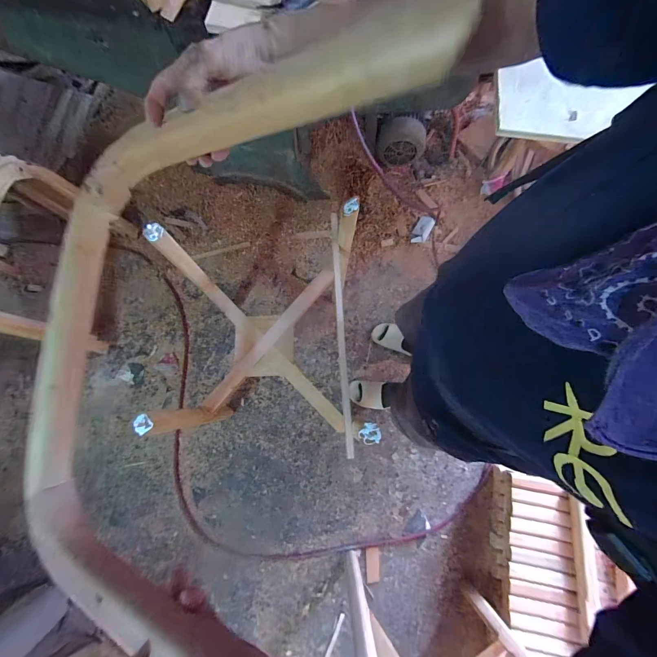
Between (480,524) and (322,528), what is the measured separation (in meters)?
0.599

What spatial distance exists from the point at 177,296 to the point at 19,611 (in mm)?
1152

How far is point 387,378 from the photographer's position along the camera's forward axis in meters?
1.275

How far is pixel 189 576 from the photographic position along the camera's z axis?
3.667 feet

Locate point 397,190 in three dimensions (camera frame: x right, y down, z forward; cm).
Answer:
(32.6, -65.7, 147.1)

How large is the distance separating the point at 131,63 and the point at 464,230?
1.377m

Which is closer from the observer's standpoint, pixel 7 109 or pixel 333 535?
pixel 333 535

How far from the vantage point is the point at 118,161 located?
0.403m

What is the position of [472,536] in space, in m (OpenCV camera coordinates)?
(0.543, 0.783, 1.164)

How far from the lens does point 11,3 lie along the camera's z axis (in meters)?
0.806

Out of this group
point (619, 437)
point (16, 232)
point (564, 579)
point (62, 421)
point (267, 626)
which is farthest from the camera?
point (16, 232)

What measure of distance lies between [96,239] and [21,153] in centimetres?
163.3

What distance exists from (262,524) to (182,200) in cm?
136.3

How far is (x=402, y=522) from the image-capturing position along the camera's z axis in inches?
46.34

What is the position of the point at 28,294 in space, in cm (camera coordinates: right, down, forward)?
(-129.6, -14.9, 133.9)

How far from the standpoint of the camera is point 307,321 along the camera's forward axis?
135.6 centimetres

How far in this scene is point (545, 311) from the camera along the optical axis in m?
0.175

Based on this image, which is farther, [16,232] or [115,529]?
[16,232]

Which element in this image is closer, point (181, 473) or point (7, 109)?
point (181, 473)

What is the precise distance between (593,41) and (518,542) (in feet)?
4.163

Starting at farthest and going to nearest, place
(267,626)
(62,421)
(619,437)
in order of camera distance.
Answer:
(267,626)
(62,421)
(619,437)

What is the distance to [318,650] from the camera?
1079mm

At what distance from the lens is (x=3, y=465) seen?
1.210 metres
